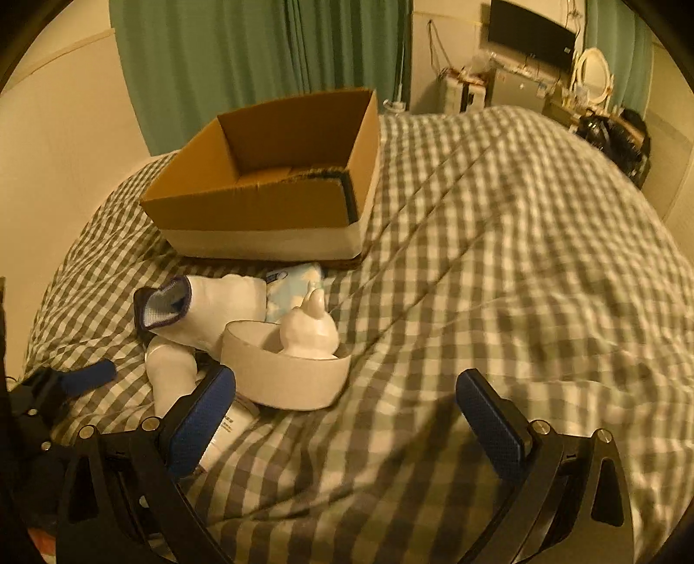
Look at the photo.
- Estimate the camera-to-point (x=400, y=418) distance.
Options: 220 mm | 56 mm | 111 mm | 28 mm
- 111 mm
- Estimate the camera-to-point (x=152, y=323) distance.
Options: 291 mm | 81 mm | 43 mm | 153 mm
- 153 mm
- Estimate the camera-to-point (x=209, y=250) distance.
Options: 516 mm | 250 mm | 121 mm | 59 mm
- 250 mm
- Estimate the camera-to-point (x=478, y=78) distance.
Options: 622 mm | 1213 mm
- 1213 mm
